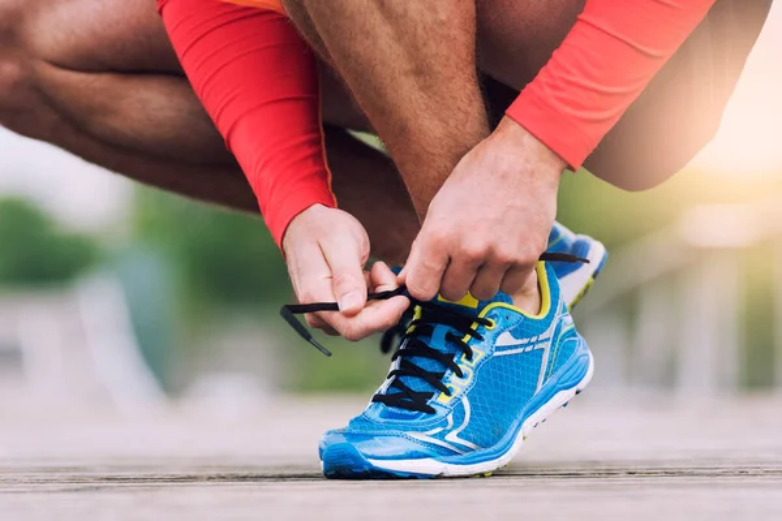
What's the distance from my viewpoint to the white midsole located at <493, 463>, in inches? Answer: Approximately 63.1 in
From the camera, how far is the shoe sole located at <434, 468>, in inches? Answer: Approximately 61.9 in
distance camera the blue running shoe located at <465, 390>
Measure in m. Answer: Approximately 1.627 m
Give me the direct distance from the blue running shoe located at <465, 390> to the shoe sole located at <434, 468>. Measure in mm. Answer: Approximately 90 mm
